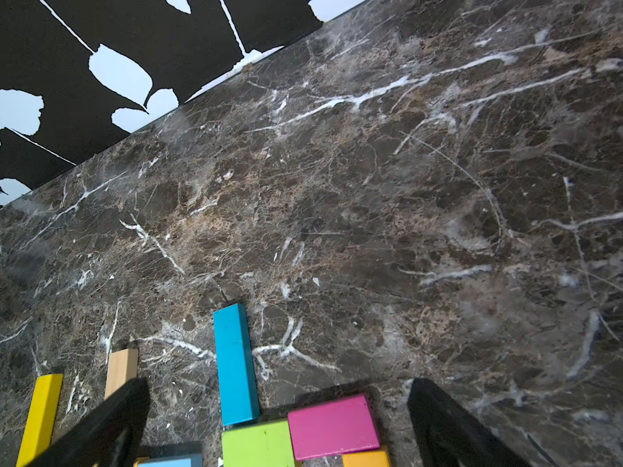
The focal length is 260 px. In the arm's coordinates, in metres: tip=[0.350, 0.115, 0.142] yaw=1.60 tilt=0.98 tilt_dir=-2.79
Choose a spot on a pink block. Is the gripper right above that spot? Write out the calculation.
Pink block: at (331, 429)
Going straight down, the gripper lands at: (350, 381)
Error right in the image ≈ -0.014 m
Error up in the image ≈ -0.028 m
Image right, in the arm's axes = (cos(yaw), sin(yaw)) = (cos(1.60), sin(1.60)) = (-0.029, 1.000)
Image up, in the arm's axes = (-sin(yaw), cos(yaw)) = (-1.000, -0.029)
Move = error right * image right + error up * image up = -0.014 * (-0.029, 1.000) + (-0.028) * (-1.000, -0.029) = (0.028, -0.013) m
Target = tip + move = (0.350, 0.115) + (0.028, -0.013) = (0.378, 0.102) m
Length of the move = sqrt(0.028^2 + (-0.013)^2) = 0.031 m
Lined up (within 0.02 m)? 0.031 >= 0.02, so no
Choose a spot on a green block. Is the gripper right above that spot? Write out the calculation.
Green block: at (258, 445)
Going straight down, the gripper lands at: (350, 381)
Error right in the image ≈ -0.070 m
Error up in the image ≈ -0.041 m
Image right, in the arm's axes = (cos(yaw), sin(yaw)) = (cos(1.60), sin(1.60)) = (-0.029, 1.000)
Image up, in the arm's axes = (-sin(yaw), cos(yaw)) = (-1.000, -0.029)
Move = error right * image right + error up * image up = -0.070 * (-0.029, 1.000) + (-0.041) * (-1.000, -0.029) = (0.043, -0.069) m
Target = tip + move = (0.350, 0.115) + (0.043, -0.069) = (0.393, 0.046) m
Length of the move = sqrt(0.043^2 + (-0.069)^2) = 0.081 m
Lined up (within 0.02 m)? 0.081 >= 0.02, so no
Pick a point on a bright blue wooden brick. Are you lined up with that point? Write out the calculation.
Bright blue wooden brick: at (238, 386)
Going straight down, the gripper lands at: (350, 381)
Error right in the image ≈ -0.090 m
Error up in the image ≈ -0.004 m
Image right, in the arm's axes = (cos(yaw), sin(yaw)) = (cos(1.60), sin(1.60)) = (-0.029, 1.000)
Image up, in the arm's axes = (-sin(yaw), cos(yaw)) = (-1.000, -0.029)
Move = error right * image right + error up * image up = -0.090 * (-0.029, 1.000) + (-0.004) * (-1.000, -0.029) = (0.007, -0.090) m
Target = tip + move = (0.350, 0.115) + (0.007, -0.090) = (0.357, 0.025) m
Length of the move = sqrt(0.007^2 + (-0.090)^2) = 0.090 m
Lined up (within 0.02 m)? 0.090 >= 0.02, so no
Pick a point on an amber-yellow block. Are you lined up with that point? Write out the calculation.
Amber-yellow block: at (40, 420)
Going straight down, the gripper lands at: (350, 381)
Error right in the image ≈ -0.356 m
Error up in the image ≈ -0.044 m
Image right, in the arm's axes = (cos(yaw), sin(yaw)) = (cos(1.60), sin(1.60)) = (-0.029, 1.000)
Image up, in the arm's axes = (-sin(yaw), cos(yaw)) = (-1.000, -0.029)
Move = error right * image right + error up * image up = -0.356 * (-0.029, 1.000) + (-0.044) * (-1.000, -0.029) = (0.054, -0.355) m
Target = tip + move = (0.350, 0.115) + (0.054, -0.355) = (0.404, -0.240) m
Length of the move = sqrt(0.054^2 + (-0.355)^2) = 0.359 m
Lined up (within 0.02 m)? 0.359 >= 0.02, so no
